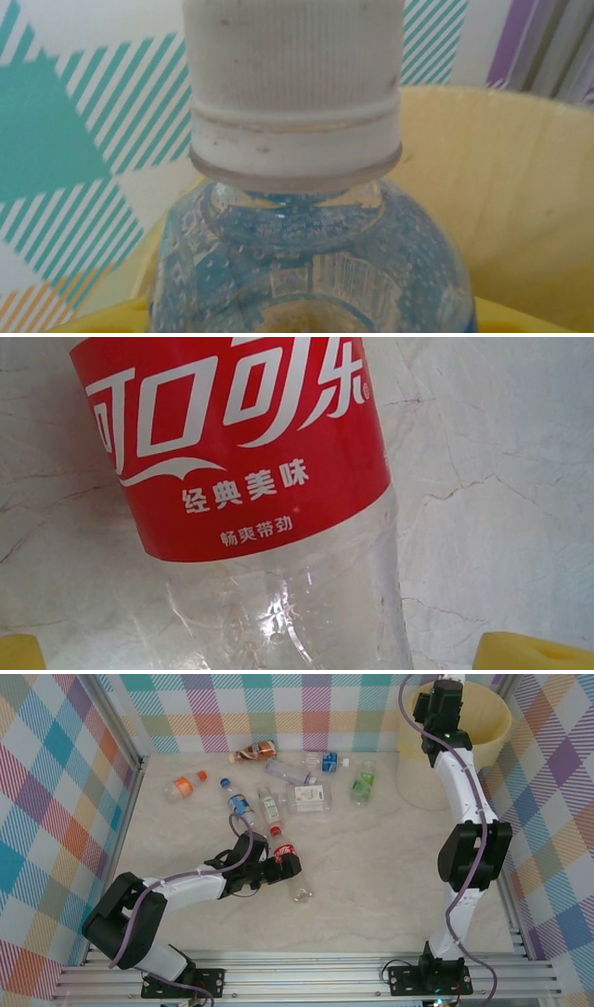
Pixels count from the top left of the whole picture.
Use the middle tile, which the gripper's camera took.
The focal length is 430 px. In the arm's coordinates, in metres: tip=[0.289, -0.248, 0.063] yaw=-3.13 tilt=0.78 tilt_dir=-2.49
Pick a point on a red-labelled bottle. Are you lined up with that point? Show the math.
Red-labelled bottle: pixel (239, 416)
Spot straight below the gripper: (167, 612)
Error right in the picture ≈ -0.013 m (as if seen from straight overhead; perspective puts the point's pixel right of the landing spot)
Error up in the picture ≈ 0.048 m
Picture right, in the arm's axes = (cos(yaw), sin(yaw)) = (cos(-3.13), sin(-3.13)) = (-1.000, -0.012)
Picture up, in the arm's axes = (-sin(yaw), cos(yaw)) = (0.012, -1.000)
Move = error right × picture right + error up × picture up = -0.013 × (-1.000, -0.012) + 0.048 × (0.012, -1.000) = (0.014, -0.048) m
Target = tip + move = (0.289, -0.248) + (0.014, -0.048) = (0.303, -0.296) m
Length of the move = √(0.014² + (-0.048)²) = 0.050 m
Lined up (within 0.02 m)? 0.050 ≥ 0.02, so no
